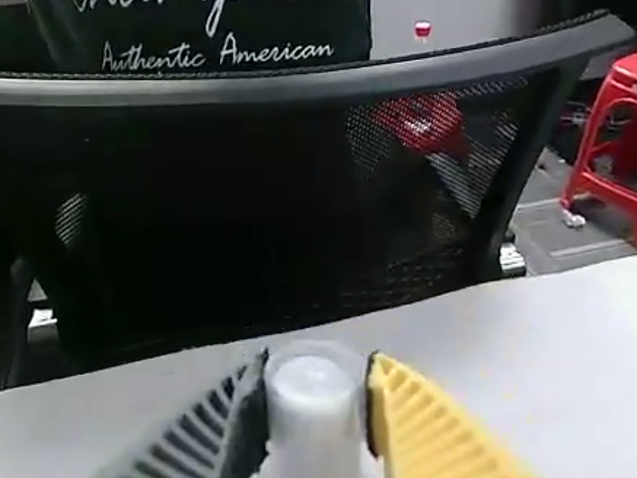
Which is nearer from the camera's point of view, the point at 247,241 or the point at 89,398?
the point at 89,398

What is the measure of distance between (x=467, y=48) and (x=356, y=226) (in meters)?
0.176

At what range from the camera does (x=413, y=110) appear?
1.425ft

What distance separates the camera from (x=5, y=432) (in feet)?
1.304

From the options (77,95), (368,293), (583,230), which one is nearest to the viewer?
(77,95)

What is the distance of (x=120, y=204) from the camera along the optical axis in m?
0.468

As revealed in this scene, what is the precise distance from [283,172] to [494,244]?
9.42 inches

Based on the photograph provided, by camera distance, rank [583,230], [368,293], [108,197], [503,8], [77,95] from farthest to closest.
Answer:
1. [503,8]
2. [583,230]
3. [368,293]
4. [108,197]
5. [77,95]

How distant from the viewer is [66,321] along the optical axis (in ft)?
1.896

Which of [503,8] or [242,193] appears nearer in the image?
[242,193]

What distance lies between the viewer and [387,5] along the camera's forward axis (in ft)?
5.968

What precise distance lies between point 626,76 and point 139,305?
3.932 feet

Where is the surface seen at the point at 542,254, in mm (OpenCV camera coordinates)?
(474, 32, 1381)

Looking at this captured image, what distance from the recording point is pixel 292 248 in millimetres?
534

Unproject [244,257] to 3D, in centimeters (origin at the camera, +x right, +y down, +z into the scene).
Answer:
(-6.0, 1.5, 53.0)

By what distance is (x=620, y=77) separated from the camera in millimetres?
1377

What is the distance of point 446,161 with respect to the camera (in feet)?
1.653

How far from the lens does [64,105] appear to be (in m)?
0.373

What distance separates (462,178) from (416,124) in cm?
9.9

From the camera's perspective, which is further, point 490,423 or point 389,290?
point 389,290

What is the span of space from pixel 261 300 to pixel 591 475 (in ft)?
0.975

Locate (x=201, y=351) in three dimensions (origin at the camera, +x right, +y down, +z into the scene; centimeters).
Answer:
(-7.8, 7.5, 44.1)

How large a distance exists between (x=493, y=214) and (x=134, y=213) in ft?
1.005
